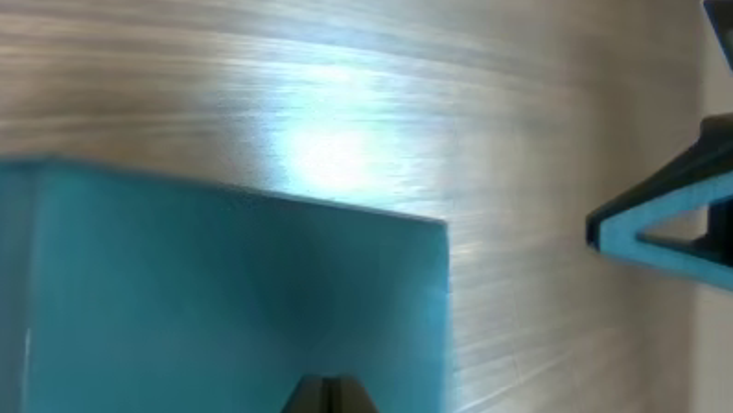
For the spot at pixel (509,303) and the spot at pixel (113,165), whose distance to the camera is larger?
a. the spot at pixel (113,165) b. the spot at pixel (509,303)
Answer:
b
For the spot at pixel (721,279) and the spot at pixel (72,288), whose distance to the camera is larger?
a. the spot at pixel (721,279) b. the spot at pixel (72,288)
Answer:
a
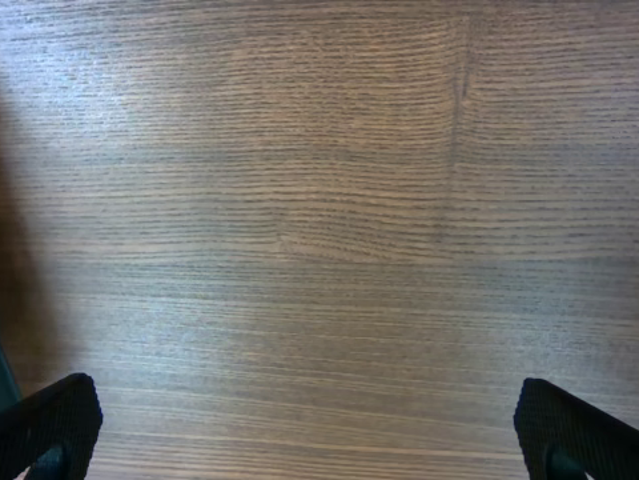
For the spot at pixel (467,178) and the spot at pixel (487,412), whose distance to the camera is larger?
a. the spot at pixel (487,412) b. the spot at pixel (467,178)
Answer:
a
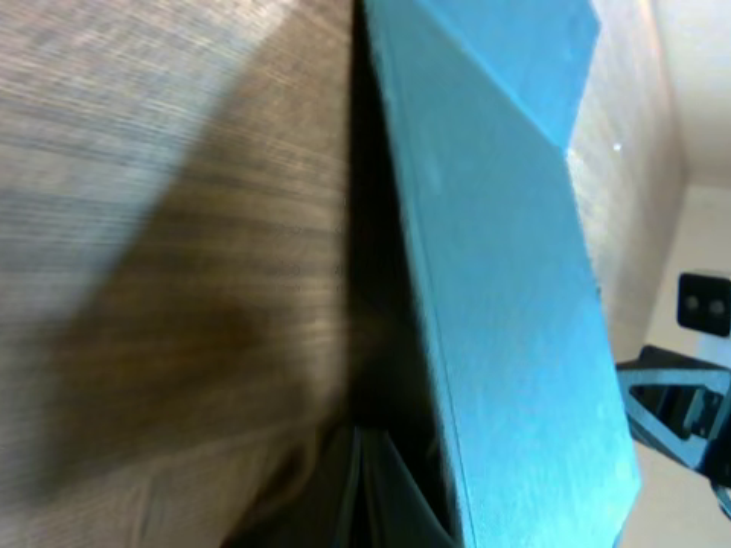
For the spot at pixel (95,117) and the spot at pixel (530,162), whose distance to the camera is larger?
a. the spot at pixel (95,117) b. the spot at pixel (530,162)
Answer:
b
